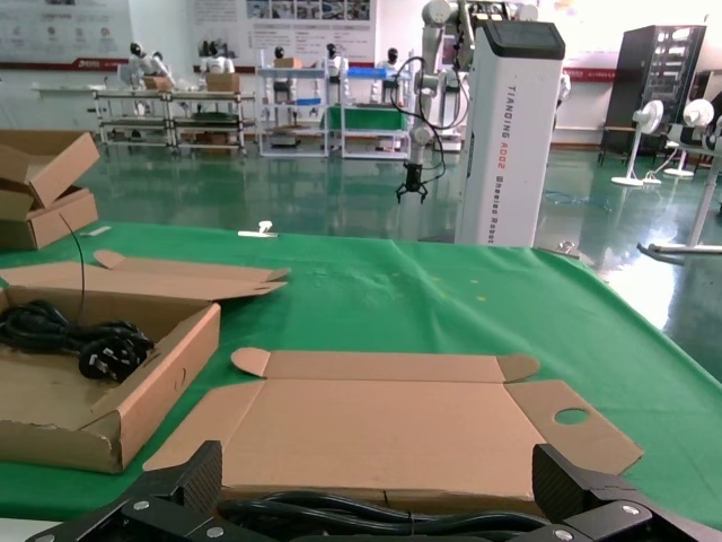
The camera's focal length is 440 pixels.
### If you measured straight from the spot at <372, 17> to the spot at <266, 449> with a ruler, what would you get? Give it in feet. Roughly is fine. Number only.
20

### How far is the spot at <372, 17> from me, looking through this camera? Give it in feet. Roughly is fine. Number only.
18

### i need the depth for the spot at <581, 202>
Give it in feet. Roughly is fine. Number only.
13

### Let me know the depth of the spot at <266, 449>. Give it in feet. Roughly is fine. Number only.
1

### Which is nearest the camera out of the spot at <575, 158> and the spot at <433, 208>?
spot at <433, 208>

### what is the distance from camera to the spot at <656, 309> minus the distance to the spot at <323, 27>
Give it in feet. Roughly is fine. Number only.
-11

